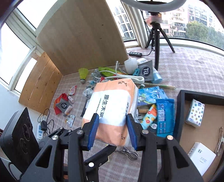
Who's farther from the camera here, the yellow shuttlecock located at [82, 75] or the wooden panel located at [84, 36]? It's the yellow shuttlecock.
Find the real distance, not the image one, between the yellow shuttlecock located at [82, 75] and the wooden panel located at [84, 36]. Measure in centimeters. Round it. About 21 cm.
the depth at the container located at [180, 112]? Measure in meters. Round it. The container located at [180, 112] sits about 0.18 m away.
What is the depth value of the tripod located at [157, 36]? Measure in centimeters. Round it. About 22 cm from the camera.
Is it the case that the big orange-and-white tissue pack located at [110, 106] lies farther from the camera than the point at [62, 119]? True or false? False
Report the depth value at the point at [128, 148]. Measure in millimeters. Maybe 229 mm.
